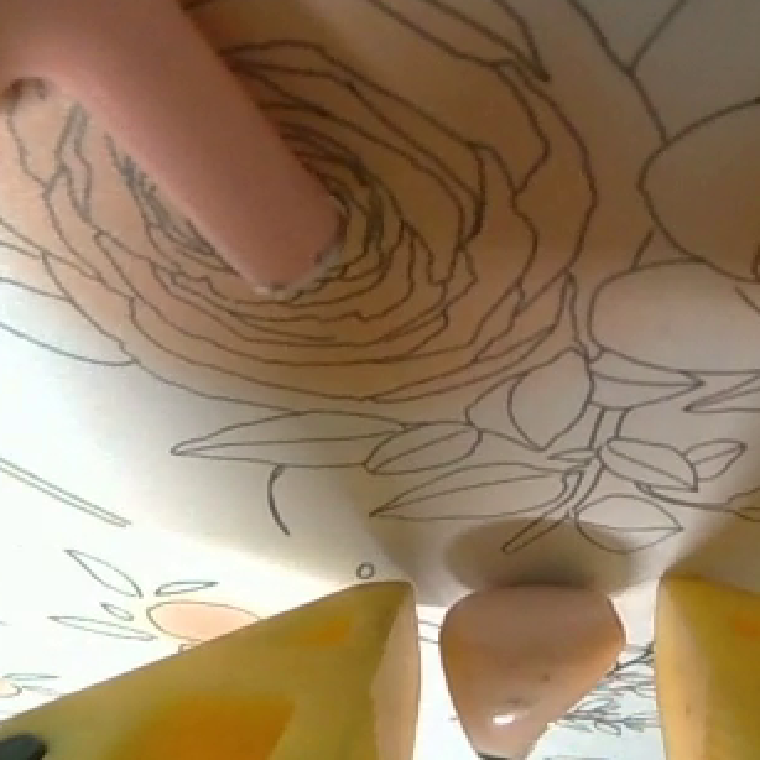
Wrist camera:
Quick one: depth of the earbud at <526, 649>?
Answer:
Its depth is about 86 millimetres.
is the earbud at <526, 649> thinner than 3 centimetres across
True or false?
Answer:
True
